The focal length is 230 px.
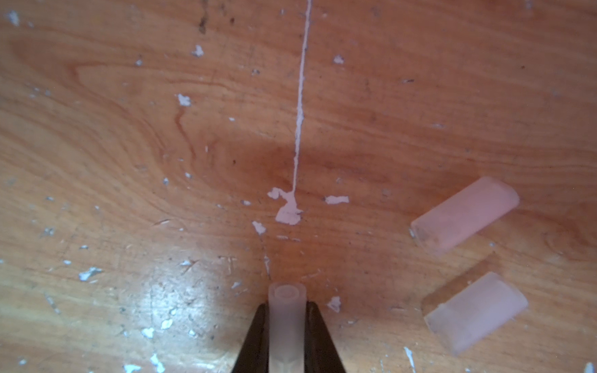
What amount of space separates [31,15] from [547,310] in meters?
0.247

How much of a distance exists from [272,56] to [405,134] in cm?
6.2

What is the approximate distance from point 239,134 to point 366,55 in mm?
59

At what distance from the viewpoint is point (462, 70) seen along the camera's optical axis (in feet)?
0.323

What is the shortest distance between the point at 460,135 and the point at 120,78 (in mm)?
139

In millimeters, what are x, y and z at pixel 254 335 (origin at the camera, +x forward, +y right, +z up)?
(74, -14, -45)

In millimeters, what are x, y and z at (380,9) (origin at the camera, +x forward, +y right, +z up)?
(92, 32, 66)

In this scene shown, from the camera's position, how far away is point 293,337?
0.093 metres

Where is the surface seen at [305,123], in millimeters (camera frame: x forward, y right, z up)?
(93, 2, 24)

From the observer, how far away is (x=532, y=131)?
4.13 inches

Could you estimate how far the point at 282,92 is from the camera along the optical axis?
3.56 inches

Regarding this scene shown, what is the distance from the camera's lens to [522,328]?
0.114 metres

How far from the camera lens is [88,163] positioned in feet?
0.276

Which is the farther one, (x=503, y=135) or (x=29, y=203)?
(x=503, y=135)

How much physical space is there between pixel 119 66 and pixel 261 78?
0.054 m

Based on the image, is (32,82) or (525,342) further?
(525,342)

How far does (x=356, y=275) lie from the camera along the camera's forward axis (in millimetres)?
101

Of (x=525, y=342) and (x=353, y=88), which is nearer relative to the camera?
(x=353, y=88)

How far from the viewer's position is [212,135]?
0.291ft

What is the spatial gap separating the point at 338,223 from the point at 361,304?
3.6 centimetres

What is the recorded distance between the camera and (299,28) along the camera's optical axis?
8.9 cm
